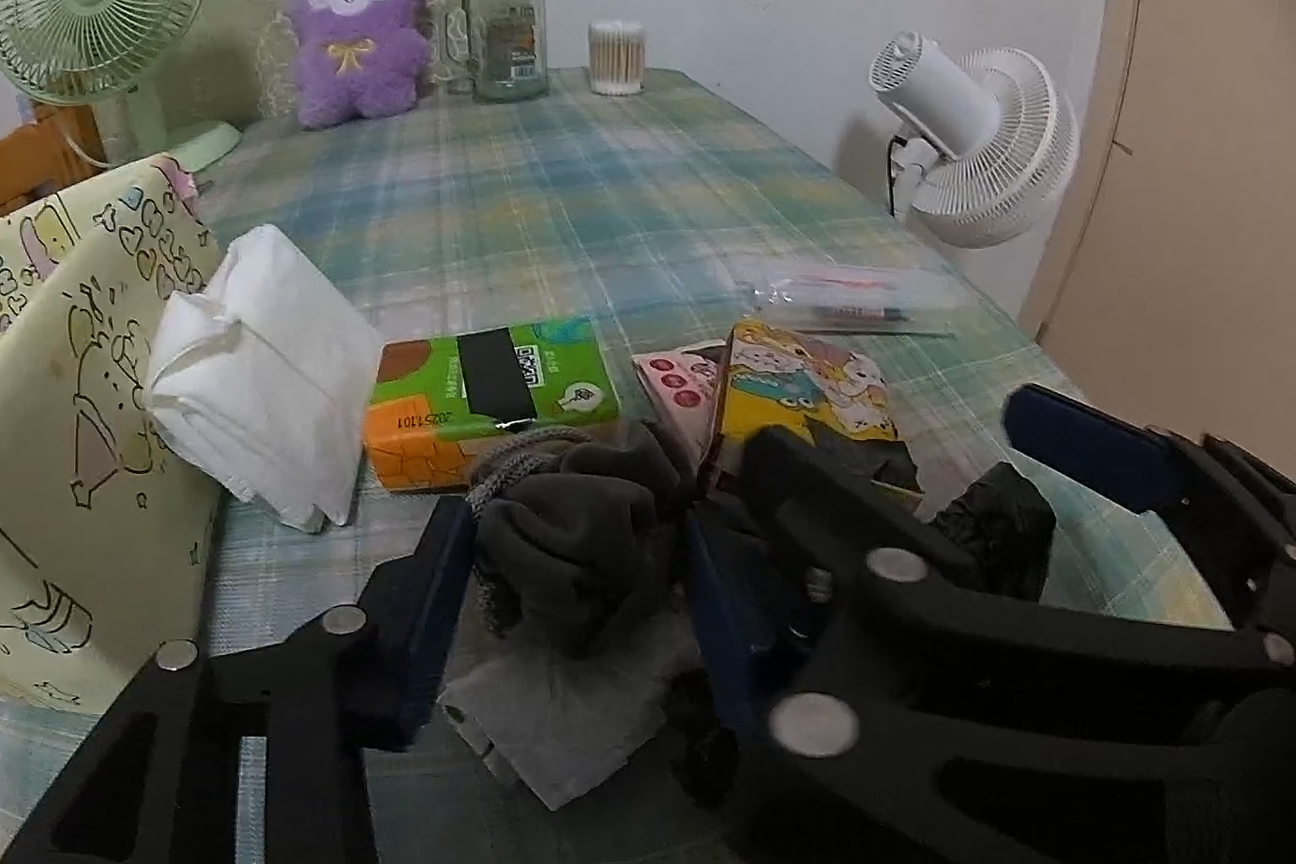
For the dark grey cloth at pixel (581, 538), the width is 52 mm.
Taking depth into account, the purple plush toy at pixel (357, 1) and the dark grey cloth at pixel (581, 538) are 538 mm apart.
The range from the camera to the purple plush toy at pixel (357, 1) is 438 mm.
